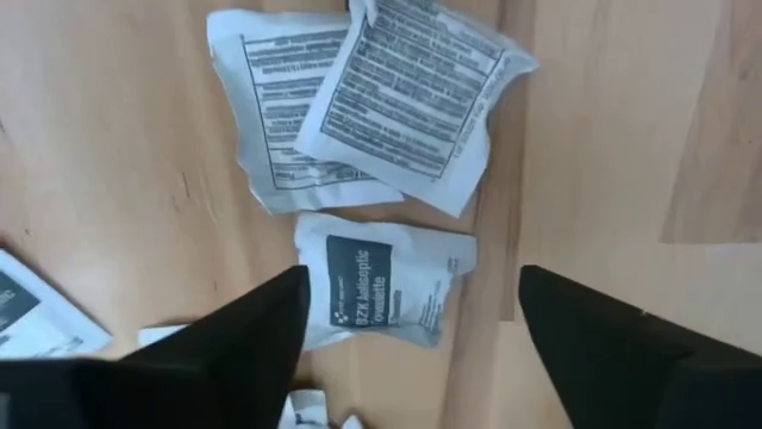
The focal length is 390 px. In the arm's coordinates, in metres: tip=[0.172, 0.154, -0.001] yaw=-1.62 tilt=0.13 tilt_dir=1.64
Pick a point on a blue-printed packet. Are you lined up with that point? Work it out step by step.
Blue-printed packet: pixel (385, 286)
Going straight down, the gripper lands at: (421, 267)
Error right in the image ≈ -0.012 m
Error up in the image ≈ -0.008 m
Image right, in the arm's axes = (cos(yaw), sin(yaw)) = (cos(-1.62), sin(-1.62)) = (-0.049, -0.999)
Image up, in the arm's axes = (-sin(yaw), cos(yaw)) = (0.999, -0.049)
Move = error right · image right + error up · image up = -0.012 · (-0.049, -0.999) + (-0.008) · (0.999, -0.049) = (-0.007, 0.012) m
New position = tip + move = (0.172, 0.154) + (-0.007, 0.012) = (0.165, 0.166) m
Length of the move = √((-0.007)² + 0.012²) = 0.014 m
Lined up (within 0.02 m)? 0.014 < 0.02, so yes
